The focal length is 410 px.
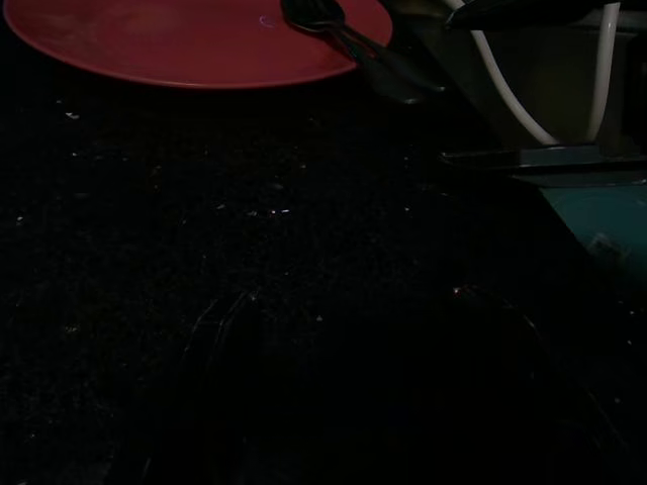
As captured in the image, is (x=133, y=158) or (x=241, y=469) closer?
(x=241, y=469)

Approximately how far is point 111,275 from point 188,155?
65 millimetres

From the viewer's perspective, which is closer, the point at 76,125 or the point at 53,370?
the point at 53,370

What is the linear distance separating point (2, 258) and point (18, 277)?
11 millimetres

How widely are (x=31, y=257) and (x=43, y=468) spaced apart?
0.069 m

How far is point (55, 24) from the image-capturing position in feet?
0.722

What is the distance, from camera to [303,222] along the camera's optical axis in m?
0.156

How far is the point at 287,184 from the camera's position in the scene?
0.562 ft

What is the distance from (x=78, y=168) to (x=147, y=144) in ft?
0.091

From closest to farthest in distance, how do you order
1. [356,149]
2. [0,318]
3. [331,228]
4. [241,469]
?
[241,469] → [0,318] → [331,228] → [356,149]

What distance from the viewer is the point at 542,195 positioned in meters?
0.178

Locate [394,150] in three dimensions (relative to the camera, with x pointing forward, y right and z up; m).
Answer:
(0.193, 0.031, 0.044)

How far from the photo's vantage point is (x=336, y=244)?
140mm

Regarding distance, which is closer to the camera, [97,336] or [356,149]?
[97,336]

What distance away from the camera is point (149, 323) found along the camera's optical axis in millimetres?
112

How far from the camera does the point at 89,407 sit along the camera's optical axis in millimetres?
95

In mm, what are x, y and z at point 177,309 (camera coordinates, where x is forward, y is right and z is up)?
(116, -42, -18)

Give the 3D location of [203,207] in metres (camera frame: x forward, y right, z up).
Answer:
(0.157, -0.047, 0.014)

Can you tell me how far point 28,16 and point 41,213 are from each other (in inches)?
5.46

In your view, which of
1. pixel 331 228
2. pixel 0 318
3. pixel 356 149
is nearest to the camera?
pixel 0 318

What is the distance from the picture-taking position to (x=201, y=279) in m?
0.124

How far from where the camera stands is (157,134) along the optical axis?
0.576 feet
